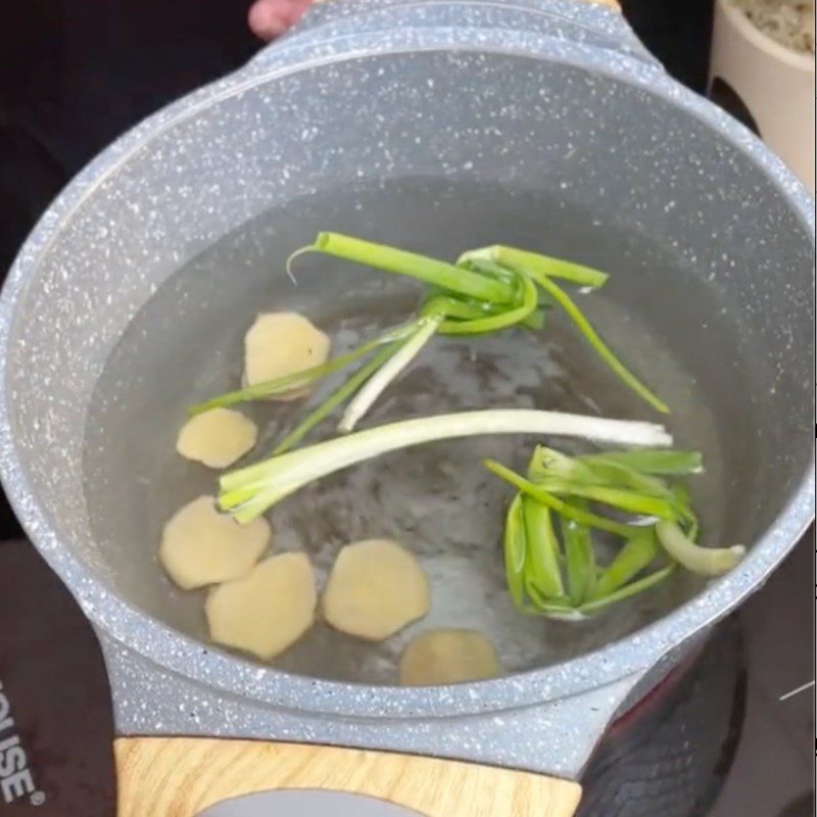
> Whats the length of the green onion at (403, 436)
The overall length of the green onion at (403, 436) works out to 4.9 inches.
